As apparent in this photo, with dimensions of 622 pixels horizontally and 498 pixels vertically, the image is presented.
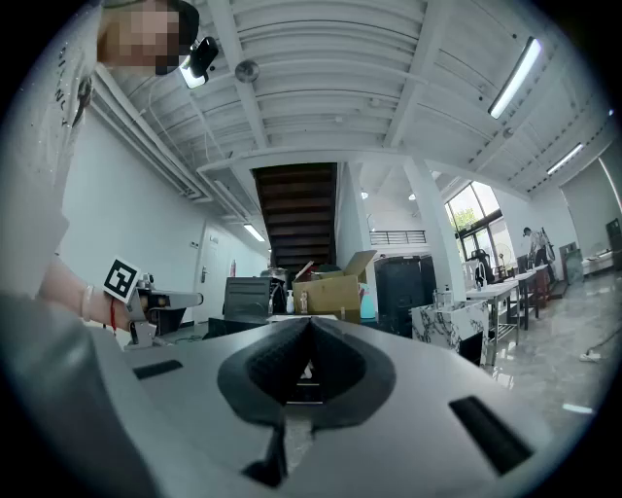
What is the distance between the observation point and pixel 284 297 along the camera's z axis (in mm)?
1632

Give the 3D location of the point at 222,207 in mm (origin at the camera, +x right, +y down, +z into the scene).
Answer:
(-1975, -883, 2935)

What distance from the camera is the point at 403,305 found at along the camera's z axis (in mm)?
1326

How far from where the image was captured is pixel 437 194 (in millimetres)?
1378

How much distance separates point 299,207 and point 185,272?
229.0 cm

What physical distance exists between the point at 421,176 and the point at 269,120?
6.458ft

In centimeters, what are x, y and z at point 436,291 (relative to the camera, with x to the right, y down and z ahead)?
(141.6, 49.5, 130.5)

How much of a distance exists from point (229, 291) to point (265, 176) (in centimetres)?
167.5

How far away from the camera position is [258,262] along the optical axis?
4804 millimetres

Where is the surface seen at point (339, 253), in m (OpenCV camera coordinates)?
(0.579, 0.124, 2.861)

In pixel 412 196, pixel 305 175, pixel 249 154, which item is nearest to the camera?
pixel 249 154

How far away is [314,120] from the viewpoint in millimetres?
1431

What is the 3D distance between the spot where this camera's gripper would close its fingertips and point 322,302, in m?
1.095

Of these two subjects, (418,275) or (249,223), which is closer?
(418,275)

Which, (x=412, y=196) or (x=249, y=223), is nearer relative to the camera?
(x=249, y=223)

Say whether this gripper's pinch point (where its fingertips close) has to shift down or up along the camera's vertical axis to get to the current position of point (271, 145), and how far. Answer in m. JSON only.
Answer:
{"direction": "up", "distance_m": 1.396}

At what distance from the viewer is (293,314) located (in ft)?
3.324

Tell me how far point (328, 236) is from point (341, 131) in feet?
5.987

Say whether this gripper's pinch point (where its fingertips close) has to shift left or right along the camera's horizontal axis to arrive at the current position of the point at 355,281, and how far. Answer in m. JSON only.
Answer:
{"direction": "right", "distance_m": 0.366}

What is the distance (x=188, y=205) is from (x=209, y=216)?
2.047 ft

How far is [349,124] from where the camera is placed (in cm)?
148.0

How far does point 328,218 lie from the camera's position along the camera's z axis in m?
2.525

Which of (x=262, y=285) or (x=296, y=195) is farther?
(x=296, y=195)

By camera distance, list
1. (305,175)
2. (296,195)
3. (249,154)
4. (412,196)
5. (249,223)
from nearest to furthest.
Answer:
(249,154)
(305,175)
(296,195)
(249,223)
(412,196)

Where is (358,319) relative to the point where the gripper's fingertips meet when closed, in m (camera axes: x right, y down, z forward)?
(0.276, 0.355, 0.650)

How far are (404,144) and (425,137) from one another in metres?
0.349

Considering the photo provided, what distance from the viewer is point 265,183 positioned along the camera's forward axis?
2.200 metres
